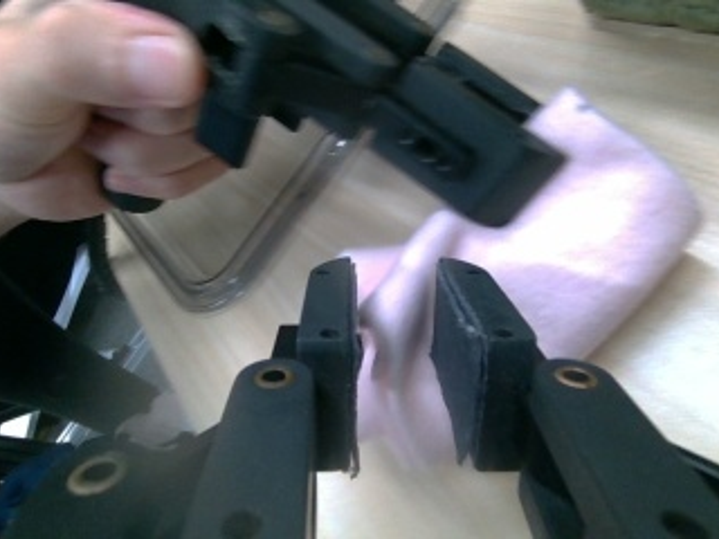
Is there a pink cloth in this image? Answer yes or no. Yes.
